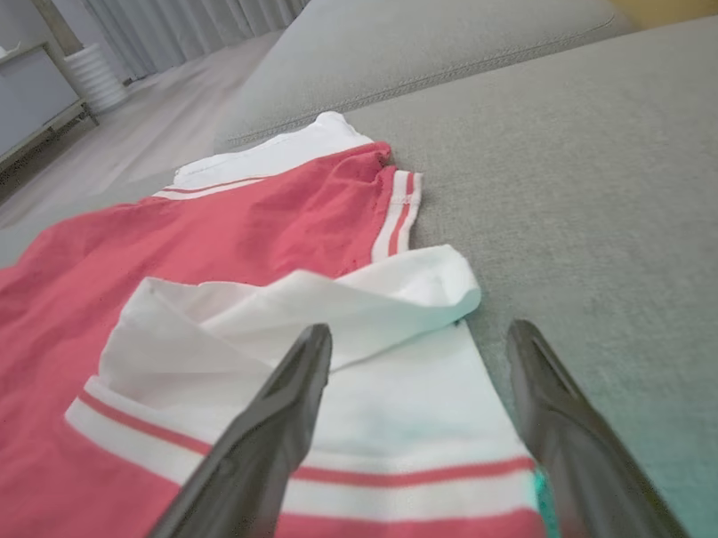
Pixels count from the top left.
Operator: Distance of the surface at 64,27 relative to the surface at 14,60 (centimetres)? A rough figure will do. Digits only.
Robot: 68
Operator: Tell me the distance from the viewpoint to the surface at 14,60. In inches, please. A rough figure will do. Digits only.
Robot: 94
